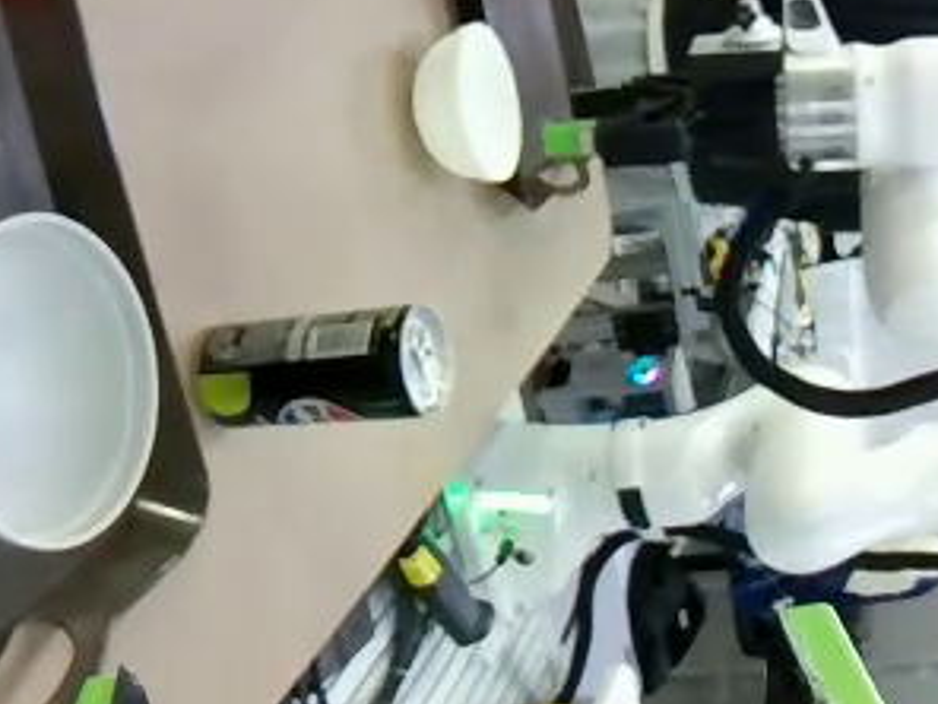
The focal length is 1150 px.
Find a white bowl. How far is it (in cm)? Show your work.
Position in the image: (20, 375)
Opposite edges: (22, 217), (22, 543)
Size in the image = 543 - 217 = 326 px
Real size ≈ 11.4 cm
Depth = focal length · real size / size in the image = 1150 · 11.4 / 326 = 40.2 cm
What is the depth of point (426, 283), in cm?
79.2
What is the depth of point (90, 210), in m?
0.462
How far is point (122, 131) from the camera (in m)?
0.526
